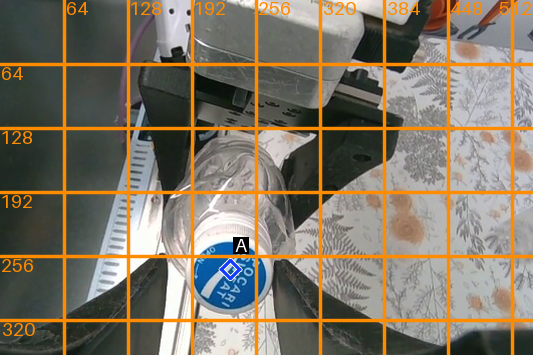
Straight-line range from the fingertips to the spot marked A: 2.0 centimetres.
